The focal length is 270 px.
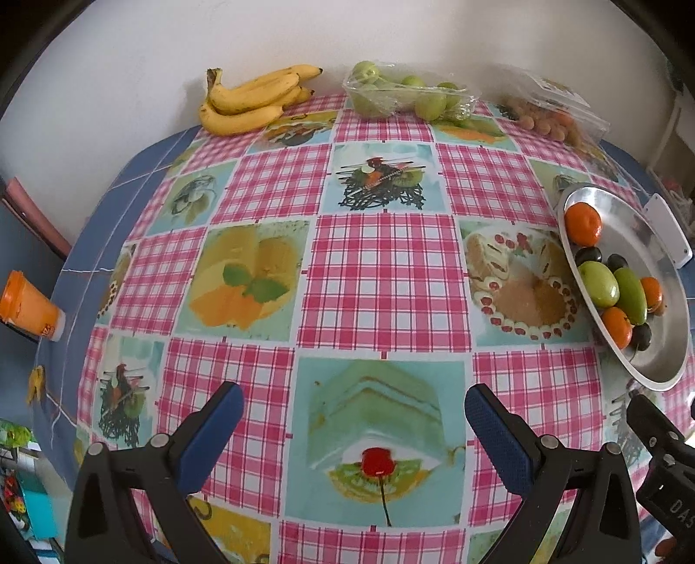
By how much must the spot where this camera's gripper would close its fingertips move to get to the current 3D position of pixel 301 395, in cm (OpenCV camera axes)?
(-3.4, 2.5, 4.0)

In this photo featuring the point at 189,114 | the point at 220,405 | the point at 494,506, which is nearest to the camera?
the point at 220,405

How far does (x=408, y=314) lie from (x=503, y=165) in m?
0.23

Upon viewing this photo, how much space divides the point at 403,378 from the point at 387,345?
0.082 ft

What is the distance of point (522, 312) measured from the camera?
0.18 metres

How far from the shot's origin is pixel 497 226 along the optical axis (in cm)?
21.1

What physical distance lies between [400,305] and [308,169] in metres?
0.19

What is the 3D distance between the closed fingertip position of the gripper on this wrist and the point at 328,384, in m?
0.05

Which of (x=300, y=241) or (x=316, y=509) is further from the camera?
(x=300, y=241)

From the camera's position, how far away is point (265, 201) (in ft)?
0.84

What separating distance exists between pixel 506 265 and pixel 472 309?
2.18 inches

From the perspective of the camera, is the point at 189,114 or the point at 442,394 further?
the point at 189,114

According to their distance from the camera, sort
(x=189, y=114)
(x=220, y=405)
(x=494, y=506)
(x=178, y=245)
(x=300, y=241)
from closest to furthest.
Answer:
(x=220, y=405) → (x=494, y=506) → (x=300, y=241) → (x=178, y=245) → (x=189, y=114)

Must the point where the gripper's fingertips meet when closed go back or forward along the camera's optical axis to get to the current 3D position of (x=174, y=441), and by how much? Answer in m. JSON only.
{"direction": "back", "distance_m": 0.070}

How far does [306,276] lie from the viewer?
0.21 metres

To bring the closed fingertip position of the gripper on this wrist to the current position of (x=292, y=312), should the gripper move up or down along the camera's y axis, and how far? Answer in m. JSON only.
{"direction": "up", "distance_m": 0.029}

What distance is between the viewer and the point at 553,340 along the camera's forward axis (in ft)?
0.54

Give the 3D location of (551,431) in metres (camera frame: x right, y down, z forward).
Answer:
(0.142, 0.090, 0.135)

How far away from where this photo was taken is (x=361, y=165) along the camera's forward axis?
263 millimetres

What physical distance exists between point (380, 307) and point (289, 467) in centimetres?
13.0

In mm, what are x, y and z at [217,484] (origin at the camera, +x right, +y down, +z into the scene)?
(-98, 131, 144)

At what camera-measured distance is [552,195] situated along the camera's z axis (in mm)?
225

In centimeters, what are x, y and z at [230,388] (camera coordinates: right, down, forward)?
(-4.8, 3.3, 9.4)

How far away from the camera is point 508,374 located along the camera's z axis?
0.523 ft

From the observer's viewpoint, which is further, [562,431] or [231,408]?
[562,431]

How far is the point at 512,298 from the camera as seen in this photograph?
7.21 inches

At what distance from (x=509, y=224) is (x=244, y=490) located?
311 mm
